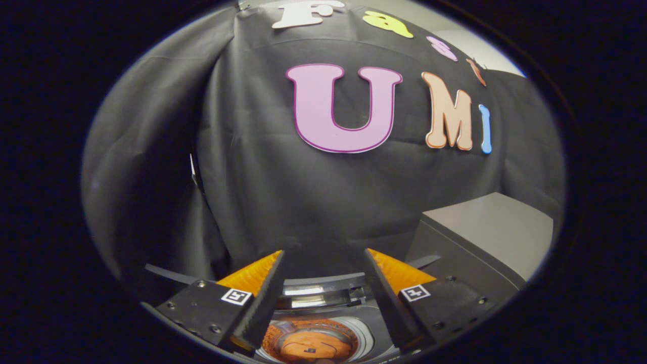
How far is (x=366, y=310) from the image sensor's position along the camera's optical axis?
0.767ft

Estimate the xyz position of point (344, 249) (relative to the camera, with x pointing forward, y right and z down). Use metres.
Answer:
(0.514, 0.056, 0.232)

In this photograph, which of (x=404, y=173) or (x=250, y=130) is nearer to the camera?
(x=250, y=130)

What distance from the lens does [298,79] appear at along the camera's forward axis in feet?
1.083

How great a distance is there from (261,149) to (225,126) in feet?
0.387

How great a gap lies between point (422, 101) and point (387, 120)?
0.146 m

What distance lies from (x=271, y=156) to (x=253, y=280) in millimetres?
366

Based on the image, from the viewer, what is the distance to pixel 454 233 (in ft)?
0.539

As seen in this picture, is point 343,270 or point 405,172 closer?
point 405,172

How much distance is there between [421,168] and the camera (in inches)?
17.84

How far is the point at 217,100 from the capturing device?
10.01 inches

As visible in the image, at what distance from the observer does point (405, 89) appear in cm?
34.8

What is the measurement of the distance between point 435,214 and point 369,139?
27.5cm

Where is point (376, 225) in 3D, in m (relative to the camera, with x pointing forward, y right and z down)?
(0.503, 0.157, 0.134)

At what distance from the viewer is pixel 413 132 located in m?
0.406

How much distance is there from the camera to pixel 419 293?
0.061m

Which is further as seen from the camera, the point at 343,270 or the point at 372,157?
the point at 343,270

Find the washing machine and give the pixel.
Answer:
[323,336]
